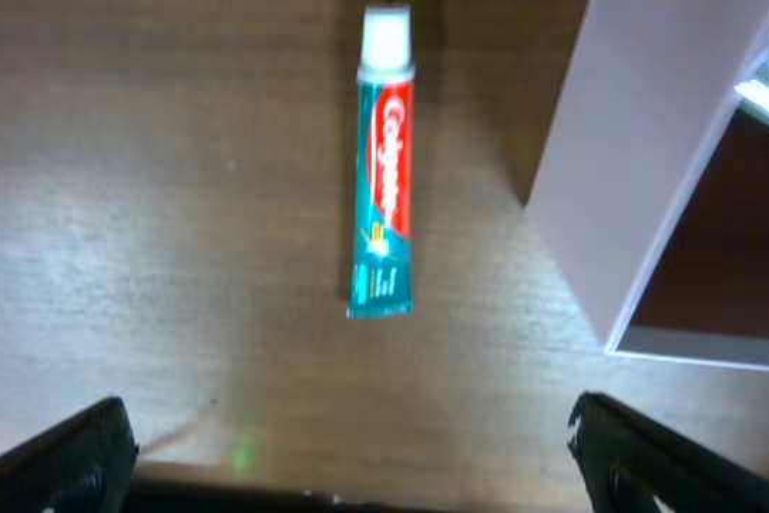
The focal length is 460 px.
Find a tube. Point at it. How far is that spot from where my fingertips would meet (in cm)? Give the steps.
Where the fingertips would meet: pixel (354, 421), depth ≈ 9.5 cm
Tube: pixel (382, 178), depth ≈ 19.2 cm
Forward = object depth - fingertip depth = 19.2 - 9.5 = 9.7 cm
Right of the fingertips ≈ 1.1 cm
Down from the fingertips ≈ -6.6 cm
Distance = sqrt(forward^2 + right^2 + down^2) = sqrt(9.7^2 + 1.1^2 + (-6.6)^2) = 11.8 cm
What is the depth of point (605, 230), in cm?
14.1
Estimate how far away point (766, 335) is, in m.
0.15
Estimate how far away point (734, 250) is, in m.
0.21
